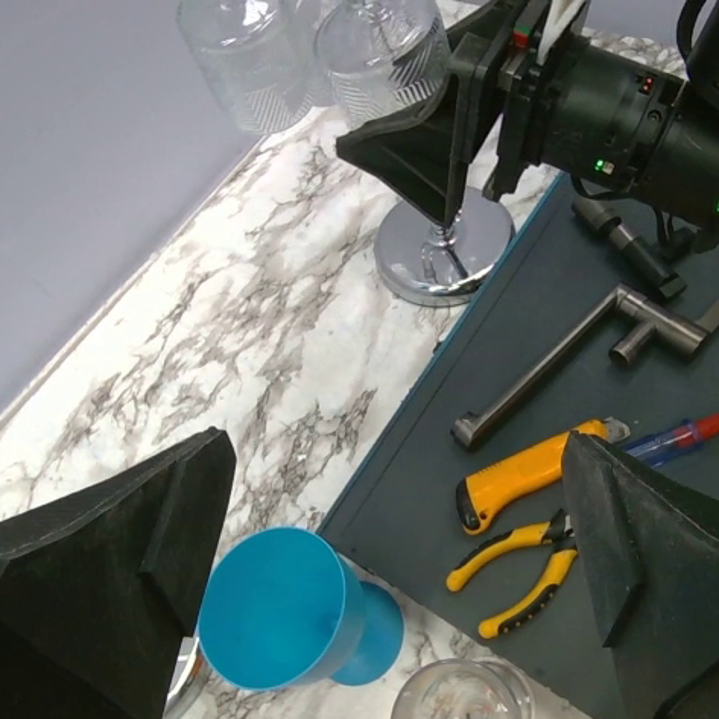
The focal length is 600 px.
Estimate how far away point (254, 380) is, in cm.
58.6
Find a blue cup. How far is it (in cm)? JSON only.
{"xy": [288, 616], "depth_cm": 38.8}
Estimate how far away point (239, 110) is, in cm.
35.6
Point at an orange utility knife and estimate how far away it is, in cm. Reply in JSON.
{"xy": [520, 475], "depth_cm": 43.4}
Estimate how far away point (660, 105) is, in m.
0.262
